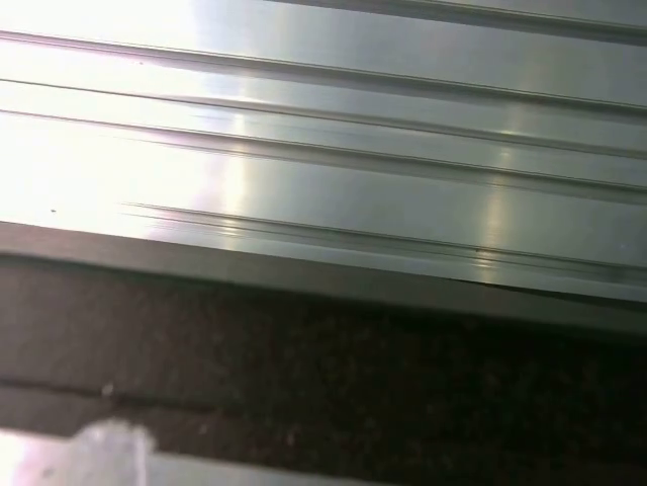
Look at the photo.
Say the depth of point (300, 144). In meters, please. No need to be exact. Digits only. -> 0.21
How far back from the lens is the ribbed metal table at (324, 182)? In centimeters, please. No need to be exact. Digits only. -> 21
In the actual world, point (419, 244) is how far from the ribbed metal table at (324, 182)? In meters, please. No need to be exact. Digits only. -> 0.06
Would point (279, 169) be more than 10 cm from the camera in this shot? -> yes
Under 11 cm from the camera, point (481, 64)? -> no
